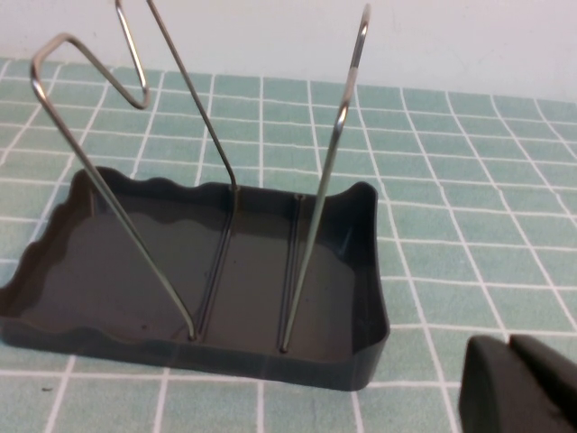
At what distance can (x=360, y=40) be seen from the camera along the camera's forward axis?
1.067 feet

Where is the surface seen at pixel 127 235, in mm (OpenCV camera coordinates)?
(-122, 6, 421)

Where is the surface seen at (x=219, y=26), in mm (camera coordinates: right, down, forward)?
(-76, -229, 624)

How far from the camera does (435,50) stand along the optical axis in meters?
0.670

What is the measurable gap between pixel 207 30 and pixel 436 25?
0.877ft

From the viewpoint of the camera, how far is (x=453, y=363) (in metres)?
0.364

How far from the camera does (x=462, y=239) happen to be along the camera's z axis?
18.60 inches

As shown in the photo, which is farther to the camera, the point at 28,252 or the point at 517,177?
the point at 517,177

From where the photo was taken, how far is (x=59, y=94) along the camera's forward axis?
57.8 centimetres

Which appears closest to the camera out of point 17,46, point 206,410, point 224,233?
point 206,410

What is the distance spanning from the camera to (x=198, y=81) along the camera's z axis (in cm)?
63.5

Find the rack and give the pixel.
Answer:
(181,299)

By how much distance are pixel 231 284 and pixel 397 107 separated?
0.365 meters

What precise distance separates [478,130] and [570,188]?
0.405 feet

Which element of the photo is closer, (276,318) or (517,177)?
(276,318)

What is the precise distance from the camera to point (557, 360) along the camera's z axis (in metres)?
0.102

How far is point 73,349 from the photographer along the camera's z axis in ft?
1.077

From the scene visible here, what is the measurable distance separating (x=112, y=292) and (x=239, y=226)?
11.3 centimetres
